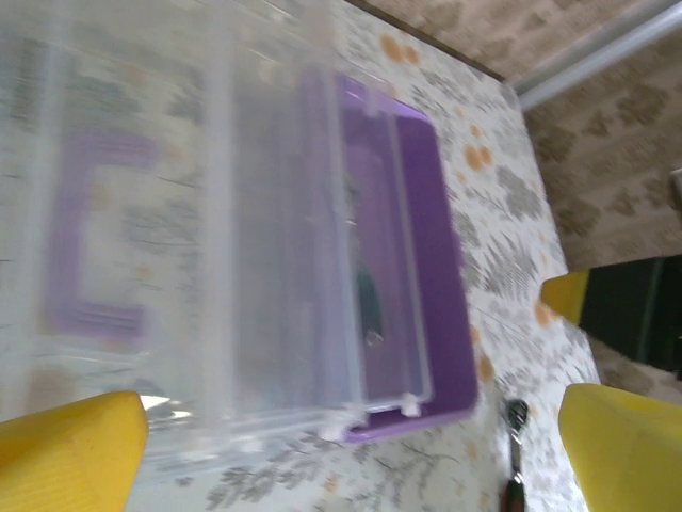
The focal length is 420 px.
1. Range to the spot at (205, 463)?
About 25.3 cm
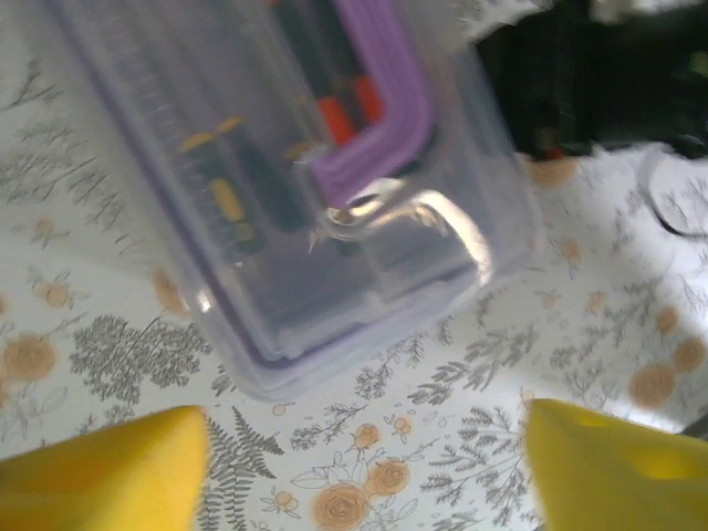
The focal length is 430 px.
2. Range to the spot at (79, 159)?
About 25.3 cm
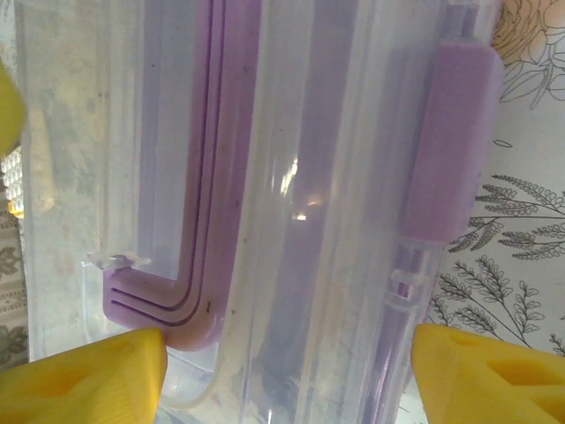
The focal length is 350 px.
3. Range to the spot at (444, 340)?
About 7.9 cm
